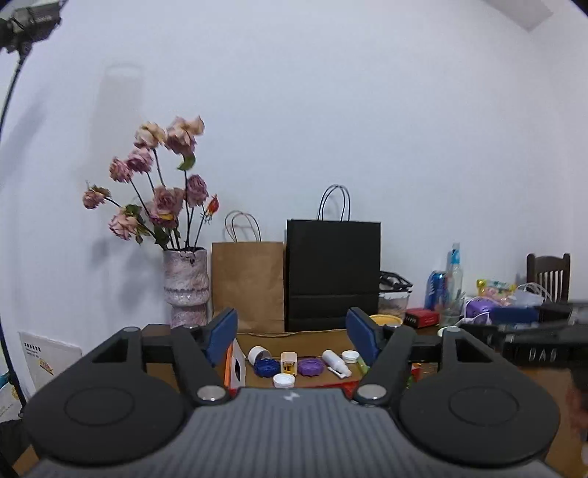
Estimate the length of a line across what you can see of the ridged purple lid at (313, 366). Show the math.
Actual size: about 5.8 cm
Edges: (297, 368), (325, 366)
Size in the image = sqrt((325 - 297)^2 + (368 - 366)^2) = 28 px
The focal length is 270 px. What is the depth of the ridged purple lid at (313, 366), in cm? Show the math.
Distance from the camera = focal length * actual size / size in the image = 270 * 5.8 / 28 = 55.9 cm
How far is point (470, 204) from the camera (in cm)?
88.9
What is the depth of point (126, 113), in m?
0.740
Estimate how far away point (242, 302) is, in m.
0.754
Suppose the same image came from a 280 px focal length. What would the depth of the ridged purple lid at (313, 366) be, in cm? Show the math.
Distance from the camera = focal length * actual size / size in the image = 280 * 5.8 / 28 = 58.0 cm
